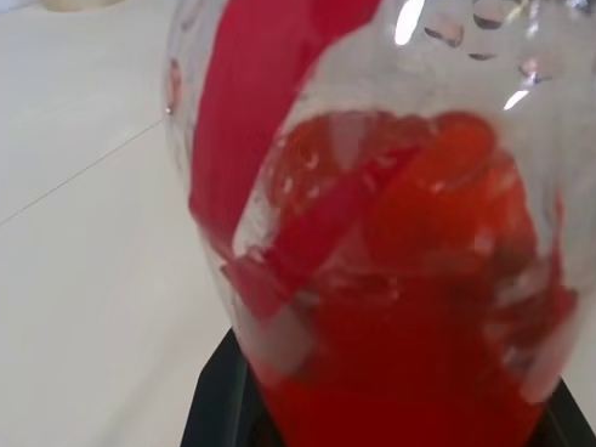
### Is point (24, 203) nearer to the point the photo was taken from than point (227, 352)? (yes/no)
No.

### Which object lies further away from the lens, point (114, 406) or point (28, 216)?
Out of point (114, 406) and point (28, 216), the one further from the camera is point (28, 216).

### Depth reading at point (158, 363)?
From the lens, point (158, 363) is about 163 mm away.

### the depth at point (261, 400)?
Point (261, 400) sits 64 mm from the camera.

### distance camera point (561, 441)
From the viewpoint of this photo, point (561, 441) is 61 mm away.

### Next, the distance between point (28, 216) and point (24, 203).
The estimated distance from point (24, 203) to point (28, 216) is 15 mm.

